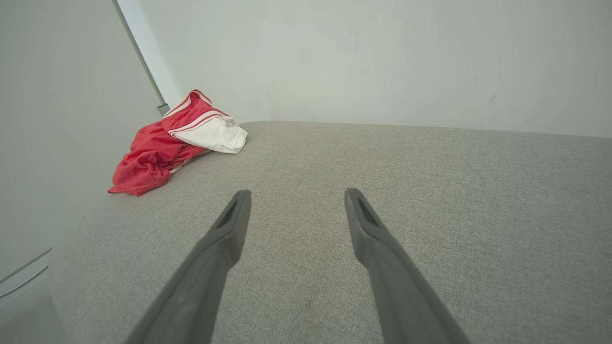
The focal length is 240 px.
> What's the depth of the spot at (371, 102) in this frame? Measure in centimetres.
58.5 cm
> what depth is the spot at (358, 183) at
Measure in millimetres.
264 mm
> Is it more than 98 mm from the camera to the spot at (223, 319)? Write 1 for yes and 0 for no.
1
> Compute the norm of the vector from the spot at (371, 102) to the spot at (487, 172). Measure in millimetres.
405 mm
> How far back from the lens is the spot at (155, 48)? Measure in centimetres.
94.2 cm
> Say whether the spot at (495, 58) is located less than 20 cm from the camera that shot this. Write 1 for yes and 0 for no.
0
